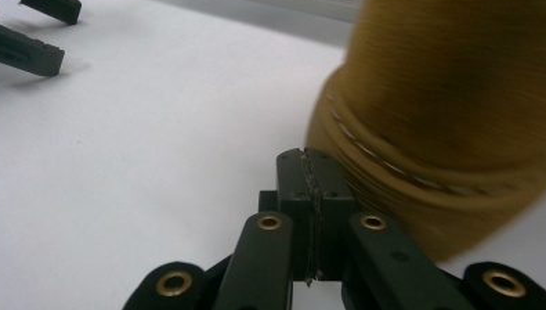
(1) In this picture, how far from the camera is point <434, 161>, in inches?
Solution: 3 inches.
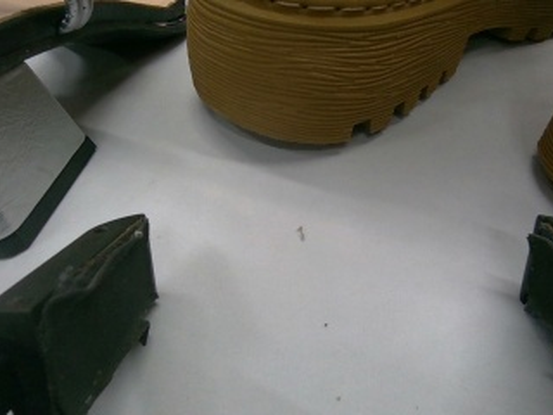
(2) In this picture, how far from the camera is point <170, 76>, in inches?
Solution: 7 inches.
